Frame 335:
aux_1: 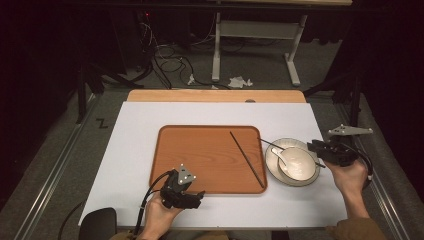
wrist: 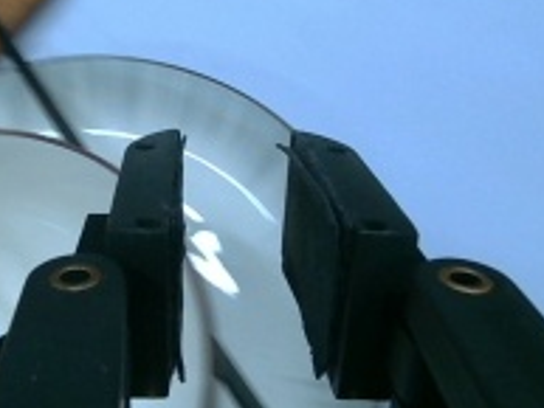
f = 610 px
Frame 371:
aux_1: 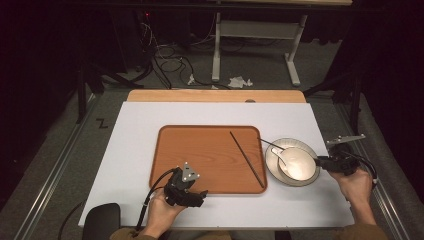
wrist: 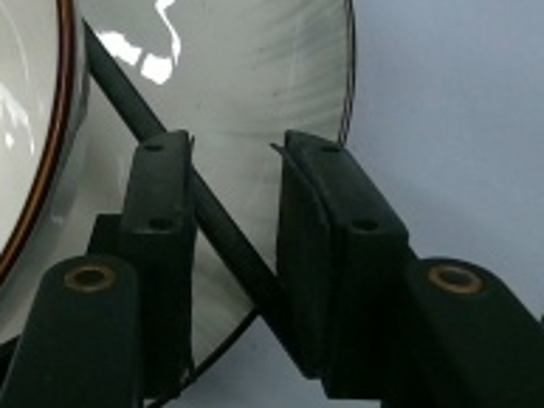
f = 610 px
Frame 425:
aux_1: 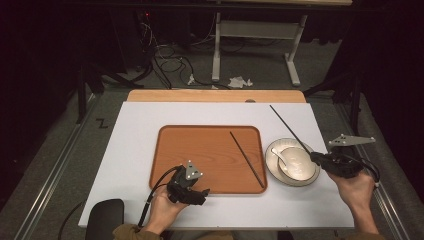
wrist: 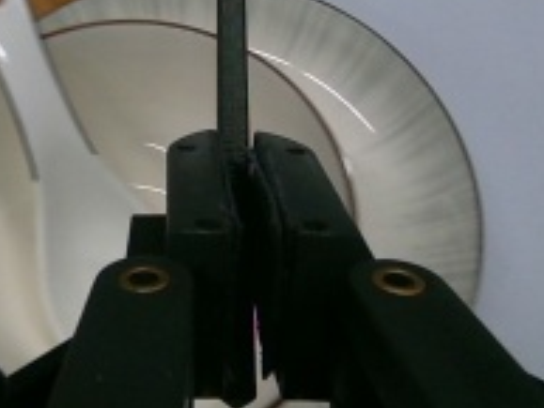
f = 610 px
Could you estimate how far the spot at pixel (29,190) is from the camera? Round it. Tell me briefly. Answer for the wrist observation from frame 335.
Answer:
16 cm, roughly.
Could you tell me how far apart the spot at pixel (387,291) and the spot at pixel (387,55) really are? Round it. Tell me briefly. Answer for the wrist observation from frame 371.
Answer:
Somewhere around 10 cm.
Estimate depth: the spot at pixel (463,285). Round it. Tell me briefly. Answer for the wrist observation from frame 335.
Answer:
Somewhere near 8 cm.
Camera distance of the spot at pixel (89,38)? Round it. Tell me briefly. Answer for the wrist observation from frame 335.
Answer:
25 cm.
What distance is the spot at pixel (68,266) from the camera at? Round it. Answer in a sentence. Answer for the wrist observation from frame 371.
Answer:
The camera is 7 cm from the spot at pixel (68,266).
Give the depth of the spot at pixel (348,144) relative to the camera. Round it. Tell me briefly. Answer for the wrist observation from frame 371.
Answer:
16 cm from the camera.
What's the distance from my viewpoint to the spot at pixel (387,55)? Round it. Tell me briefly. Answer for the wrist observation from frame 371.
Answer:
16 cm or so.
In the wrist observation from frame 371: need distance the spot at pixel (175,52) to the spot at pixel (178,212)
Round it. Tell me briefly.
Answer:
8 cm
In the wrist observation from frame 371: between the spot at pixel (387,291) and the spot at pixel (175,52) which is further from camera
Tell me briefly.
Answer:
Farther: the spot at pixel (175,52)
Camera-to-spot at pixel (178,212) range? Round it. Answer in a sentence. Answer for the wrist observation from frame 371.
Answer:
It's roughly 8 cm from the lens.
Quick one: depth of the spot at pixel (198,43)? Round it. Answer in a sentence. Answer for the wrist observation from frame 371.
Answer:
It's about 15 cm away.
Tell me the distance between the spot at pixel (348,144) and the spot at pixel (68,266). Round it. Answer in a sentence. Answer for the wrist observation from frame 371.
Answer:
The distance is about 10 cm.
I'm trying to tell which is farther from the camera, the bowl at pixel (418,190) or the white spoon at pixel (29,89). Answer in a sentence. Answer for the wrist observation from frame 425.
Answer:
It would be the bowl.
